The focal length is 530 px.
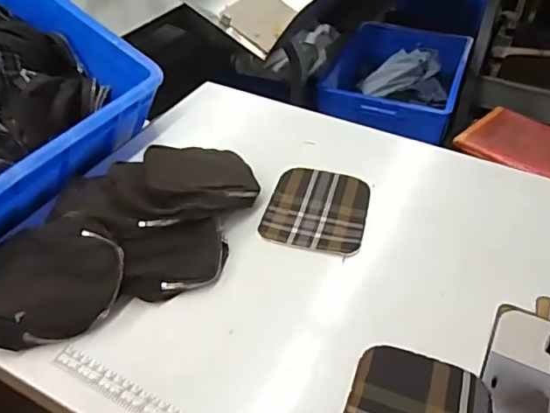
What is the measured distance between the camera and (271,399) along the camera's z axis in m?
0.457

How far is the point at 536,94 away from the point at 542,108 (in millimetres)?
44

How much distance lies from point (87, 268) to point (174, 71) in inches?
58.73

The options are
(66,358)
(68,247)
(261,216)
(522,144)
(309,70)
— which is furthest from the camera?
(309,70)

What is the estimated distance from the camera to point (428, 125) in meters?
1.315

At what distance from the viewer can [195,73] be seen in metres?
1.944

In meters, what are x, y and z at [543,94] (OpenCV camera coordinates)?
(0.814, -0.338, 1.611)

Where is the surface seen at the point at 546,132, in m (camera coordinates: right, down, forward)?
(0.613, -0.166, 1.198)

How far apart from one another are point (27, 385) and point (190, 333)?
14.7 cm

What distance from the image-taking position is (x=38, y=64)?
76.2cm

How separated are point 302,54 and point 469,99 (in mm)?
579

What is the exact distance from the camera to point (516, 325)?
0.513 metres

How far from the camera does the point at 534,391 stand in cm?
46.1

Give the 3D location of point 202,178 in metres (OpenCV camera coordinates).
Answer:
(-0.085, -0.032, 0.620)

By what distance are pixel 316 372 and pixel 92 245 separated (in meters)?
0.253

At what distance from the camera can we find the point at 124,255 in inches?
21.31

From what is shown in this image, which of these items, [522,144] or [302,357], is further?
[522,144]

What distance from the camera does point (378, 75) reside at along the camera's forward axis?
1609mm

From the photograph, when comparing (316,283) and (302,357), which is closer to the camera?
(302,357)

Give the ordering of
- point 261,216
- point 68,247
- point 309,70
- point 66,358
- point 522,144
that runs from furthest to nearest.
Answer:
point 309,70 > point 522,144 > point 261,216 > point 68,247 > point 66,358

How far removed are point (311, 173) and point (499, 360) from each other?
1.037 feet

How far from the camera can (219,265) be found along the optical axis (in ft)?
1.853

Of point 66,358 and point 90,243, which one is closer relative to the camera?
point 66,358
